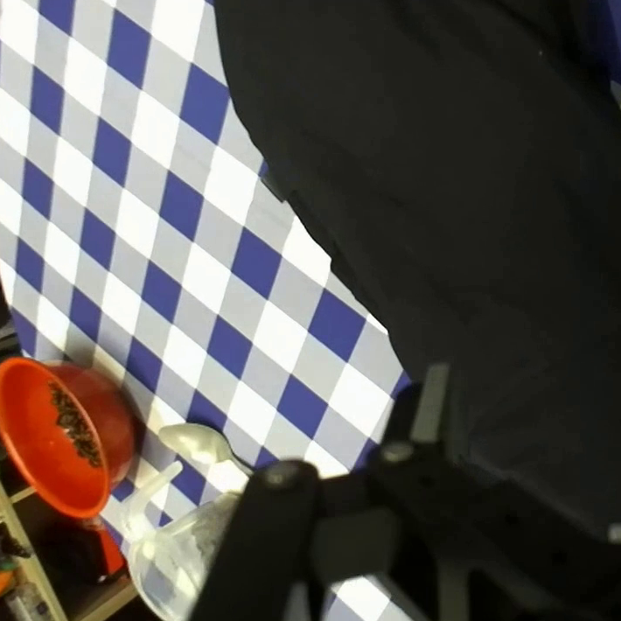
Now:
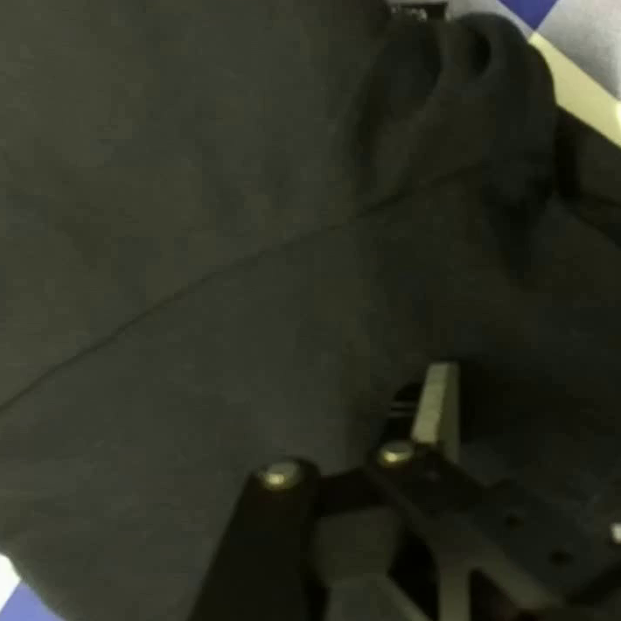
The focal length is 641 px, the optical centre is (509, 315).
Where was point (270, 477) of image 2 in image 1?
on the gripper
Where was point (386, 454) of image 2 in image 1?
on the gripper
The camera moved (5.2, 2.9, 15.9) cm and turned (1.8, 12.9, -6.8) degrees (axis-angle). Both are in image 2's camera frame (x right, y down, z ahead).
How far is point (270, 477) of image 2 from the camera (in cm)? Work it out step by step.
Same point in image 1: it moves with the camera, so can't triangulate
Estimated depth: about 10.3 cm
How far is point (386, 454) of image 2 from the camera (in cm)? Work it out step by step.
Same point in image 1: it moves with the camera, so can't triangulate
Estimated depth: about 11.3 cm
